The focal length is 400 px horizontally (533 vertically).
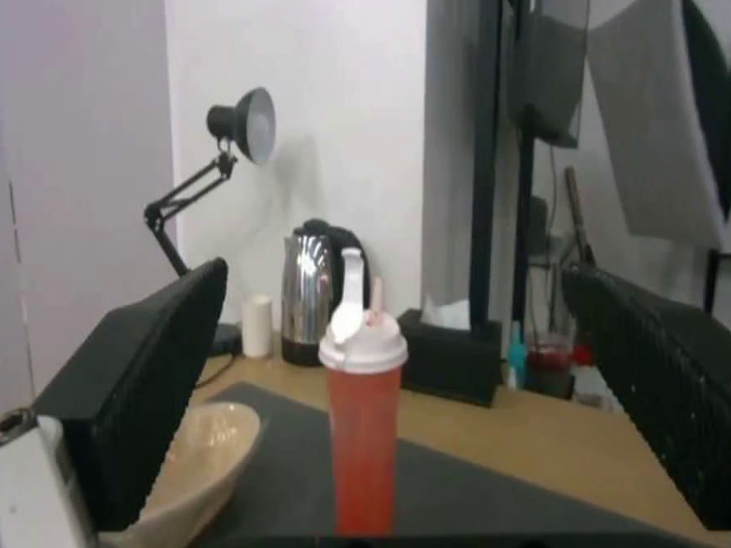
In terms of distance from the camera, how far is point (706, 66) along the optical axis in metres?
1.29

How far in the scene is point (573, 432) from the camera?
0.66 metres

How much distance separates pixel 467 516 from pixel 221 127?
0.70m

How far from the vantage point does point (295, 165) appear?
1.00 m

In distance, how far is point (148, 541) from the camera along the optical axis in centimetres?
38.6

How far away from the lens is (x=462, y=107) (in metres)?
0.95

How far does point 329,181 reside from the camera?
960mm

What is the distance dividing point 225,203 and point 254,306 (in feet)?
1.25

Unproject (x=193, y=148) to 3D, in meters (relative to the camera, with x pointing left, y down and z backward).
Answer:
(0.518, -0.284, -1.196)

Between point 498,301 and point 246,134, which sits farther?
point 498,301

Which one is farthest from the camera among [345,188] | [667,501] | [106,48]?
[106,48]

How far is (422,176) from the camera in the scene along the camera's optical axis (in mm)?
839

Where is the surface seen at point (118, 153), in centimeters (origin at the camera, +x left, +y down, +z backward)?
(72.5, -26.6, -115.8)

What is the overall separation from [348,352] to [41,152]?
3.662 feet

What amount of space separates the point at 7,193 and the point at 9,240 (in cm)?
9.0

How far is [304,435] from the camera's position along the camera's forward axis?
2.079ft

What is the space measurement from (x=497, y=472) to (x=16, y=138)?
1.25 meters

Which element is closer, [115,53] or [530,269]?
[115,53]

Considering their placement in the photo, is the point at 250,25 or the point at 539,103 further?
the point at 250,25

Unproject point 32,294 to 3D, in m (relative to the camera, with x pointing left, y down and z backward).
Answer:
(0.895, 0.042, -1.057)

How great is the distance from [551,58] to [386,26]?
348 mm

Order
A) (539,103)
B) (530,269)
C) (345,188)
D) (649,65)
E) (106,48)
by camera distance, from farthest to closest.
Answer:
(530,269) > (649,65) > (106,48) > (345,188) > (539,103)

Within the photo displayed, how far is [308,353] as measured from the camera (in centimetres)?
86.4
